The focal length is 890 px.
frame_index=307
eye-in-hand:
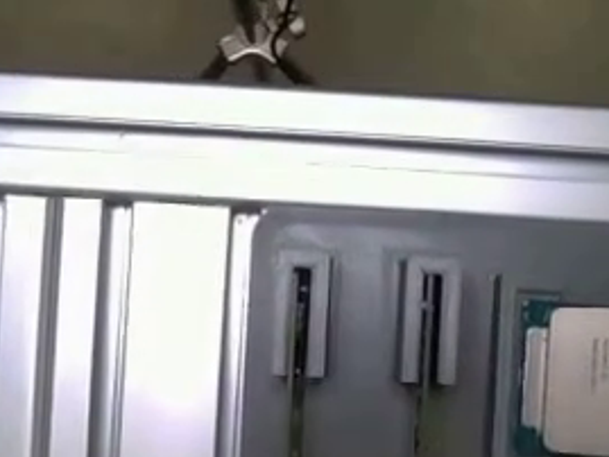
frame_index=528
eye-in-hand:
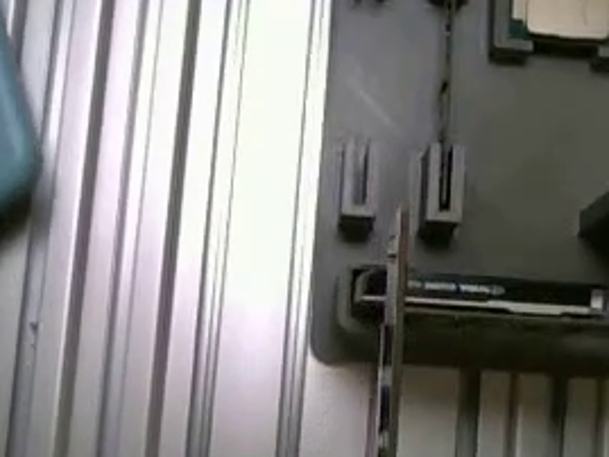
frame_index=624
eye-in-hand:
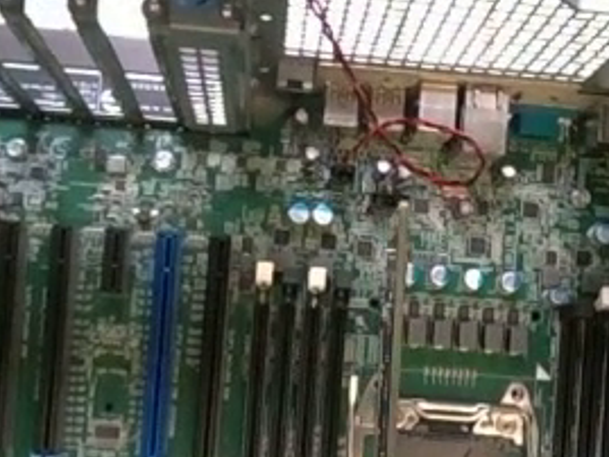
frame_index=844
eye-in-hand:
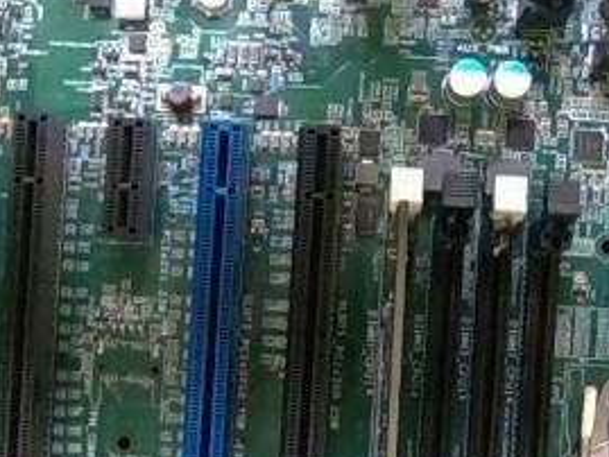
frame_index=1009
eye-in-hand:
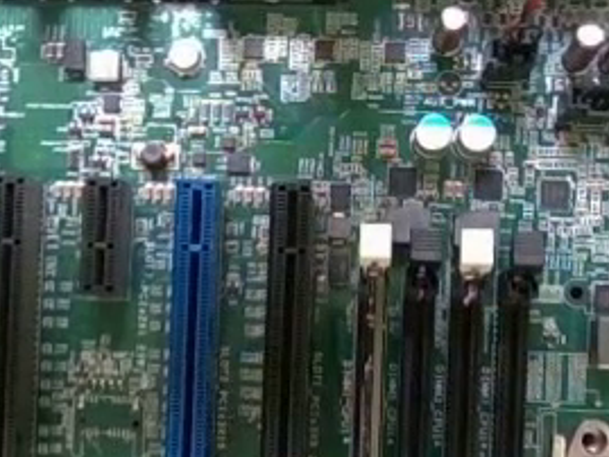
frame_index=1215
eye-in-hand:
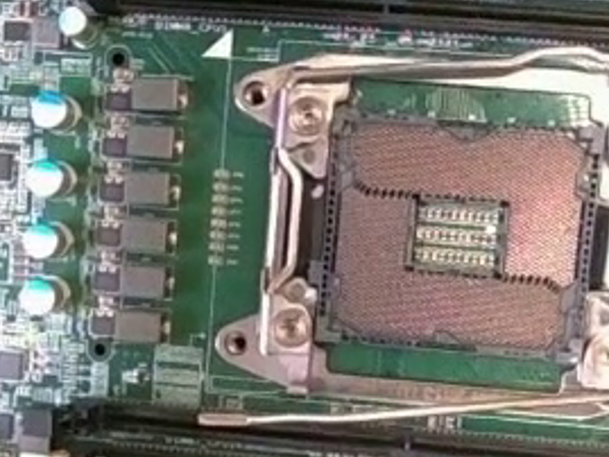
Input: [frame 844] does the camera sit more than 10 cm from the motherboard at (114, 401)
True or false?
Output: true
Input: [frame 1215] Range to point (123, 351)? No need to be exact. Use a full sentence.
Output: From the lens, point (123, 351) is about 20 cm away.
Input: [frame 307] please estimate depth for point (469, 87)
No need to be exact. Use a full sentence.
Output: The camera sees point (469, 87) at a depth of 117 cm.
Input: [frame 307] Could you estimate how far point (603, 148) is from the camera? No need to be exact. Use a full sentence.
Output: Seen from the camera, point (603, 148) lies at a depth of 28 cm.
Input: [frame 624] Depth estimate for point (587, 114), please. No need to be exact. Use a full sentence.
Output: The picture puts point (587, 114) at a depth of 36 cm.
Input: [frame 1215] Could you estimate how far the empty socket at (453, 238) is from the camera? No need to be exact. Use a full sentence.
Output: The distance between the lens and the empty socket at (453, 238) is 20 cm.
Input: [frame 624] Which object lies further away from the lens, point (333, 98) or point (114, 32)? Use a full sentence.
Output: Of point (333, 98) and point (114, 32), the more remote from the camera is point (333, 98).
